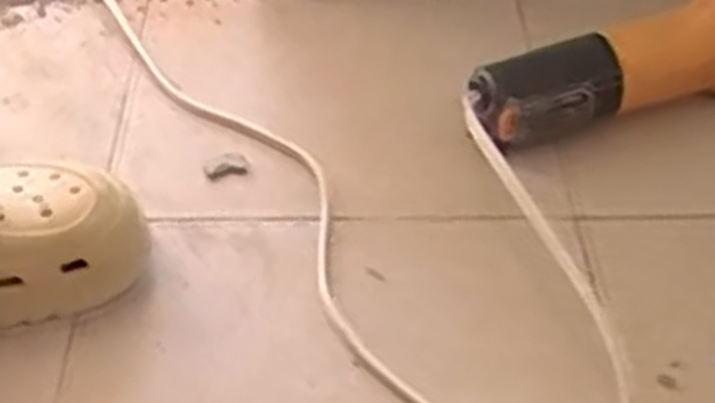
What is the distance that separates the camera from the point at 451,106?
0.715 m

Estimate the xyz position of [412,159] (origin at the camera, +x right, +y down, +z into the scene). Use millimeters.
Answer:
(35, -27, 708)

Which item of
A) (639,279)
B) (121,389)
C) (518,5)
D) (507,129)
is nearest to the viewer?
(121,389)

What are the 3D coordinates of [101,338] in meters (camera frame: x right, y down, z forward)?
(-0.144, 0.077, 0.598)

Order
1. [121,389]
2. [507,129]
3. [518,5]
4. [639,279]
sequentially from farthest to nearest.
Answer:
[518,5] > [507,129] > [639,279] > [121,389]

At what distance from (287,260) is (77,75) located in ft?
0.852

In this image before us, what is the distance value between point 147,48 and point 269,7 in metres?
0.106

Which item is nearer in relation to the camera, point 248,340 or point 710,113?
point 248,340

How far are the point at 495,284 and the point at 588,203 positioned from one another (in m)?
0.109

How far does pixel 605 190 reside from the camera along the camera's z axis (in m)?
0.684

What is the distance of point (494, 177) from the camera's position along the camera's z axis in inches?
25.86

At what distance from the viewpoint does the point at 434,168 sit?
69.6cm

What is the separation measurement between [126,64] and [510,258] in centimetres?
35.1

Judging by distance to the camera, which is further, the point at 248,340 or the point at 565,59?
the point at 565,59

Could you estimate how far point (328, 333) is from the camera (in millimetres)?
594

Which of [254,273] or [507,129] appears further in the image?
[507,129]

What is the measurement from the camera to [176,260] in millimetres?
647

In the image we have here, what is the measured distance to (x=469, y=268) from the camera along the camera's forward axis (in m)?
0.620

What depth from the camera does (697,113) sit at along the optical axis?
0.736 metres

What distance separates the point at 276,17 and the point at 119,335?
0.350 m

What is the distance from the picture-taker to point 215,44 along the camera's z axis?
83.6cm

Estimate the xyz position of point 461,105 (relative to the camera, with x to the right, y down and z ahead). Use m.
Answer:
(0.066, -0.061, 0.703)

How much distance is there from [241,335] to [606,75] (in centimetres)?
28.8
